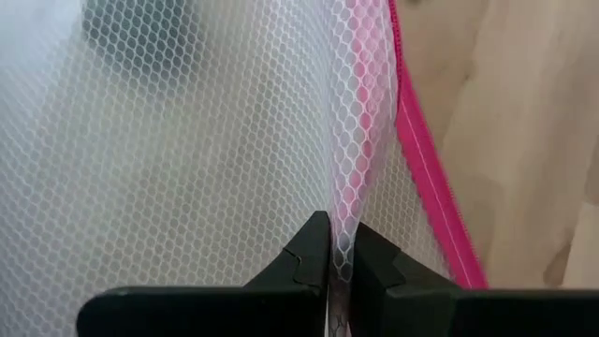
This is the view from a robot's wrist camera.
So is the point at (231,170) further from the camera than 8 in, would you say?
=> No
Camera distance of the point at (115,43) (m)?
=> Looks like 0.147 m.
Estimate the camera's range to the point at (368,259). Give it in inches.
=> 2.7 in, roughly.
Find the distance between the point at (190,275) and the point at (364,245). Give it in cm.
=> Best guess: 9.8 cm.
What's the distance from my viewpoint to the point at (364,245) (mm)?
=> Looks like 77 mm.
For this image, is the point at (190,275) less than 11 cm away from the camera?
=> No
